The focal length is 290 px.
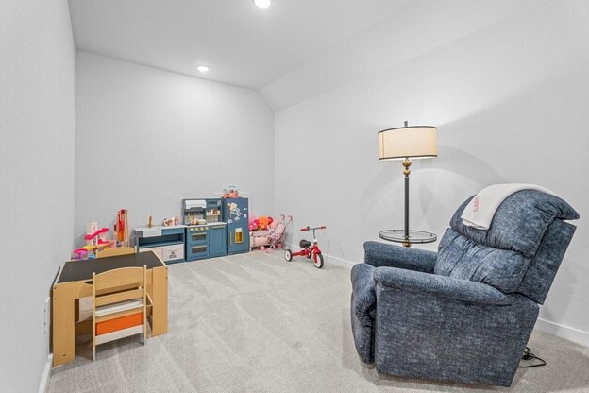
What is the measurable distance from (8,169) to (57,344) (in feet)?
4.54

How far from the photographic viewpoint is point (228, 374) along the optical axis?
5.67ft

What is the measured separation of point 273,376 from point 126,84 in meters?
4.22

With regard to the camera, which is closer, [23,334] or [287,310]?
[23,334]

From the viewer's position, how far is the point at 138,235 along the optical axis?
388 centimetres

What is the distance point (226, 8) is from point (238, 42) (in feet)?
2.22

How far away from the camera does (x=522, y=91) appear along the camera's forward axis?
7.75ft

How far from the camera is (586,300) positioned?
81.9 inches

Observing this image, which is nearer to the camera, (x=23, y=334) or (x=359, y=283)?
(x=23, y=334)

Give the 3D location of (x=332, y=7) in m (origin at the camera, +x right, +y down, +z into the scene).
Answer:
(0.37, -1.85, 2.80)

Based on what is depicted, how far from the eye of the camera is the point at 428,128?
2544mm

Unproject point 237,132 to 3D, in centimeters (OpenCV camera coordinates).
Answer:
(-102, -114, 511)

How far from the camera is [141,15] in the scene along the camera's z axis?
2.98 metres

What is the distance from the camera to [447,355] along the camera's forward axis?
157 cm

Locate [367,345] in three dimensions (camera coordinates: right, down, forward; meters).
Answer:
(0.44, 0.90, 1.74)

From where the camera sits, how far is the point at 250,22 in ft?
10.1

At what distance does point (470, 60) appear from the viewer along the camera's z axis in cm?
269

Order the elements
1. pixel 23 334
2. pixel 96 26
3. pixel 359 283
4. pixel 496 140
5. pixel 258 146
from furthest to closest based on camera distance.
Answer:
1. pixel 258 146
2. pixel 96 26
3. pixel 496 140
4. pixel 359 283
5. pixel 23 334

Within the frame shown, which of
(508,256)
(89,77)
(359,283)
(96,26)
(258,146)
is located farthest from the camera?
(258,146)

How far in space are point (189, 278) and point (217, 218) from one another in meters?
1.44

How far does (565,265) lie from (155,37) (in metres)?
4.60

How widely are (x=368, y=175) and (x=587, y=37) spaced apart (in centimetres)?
218
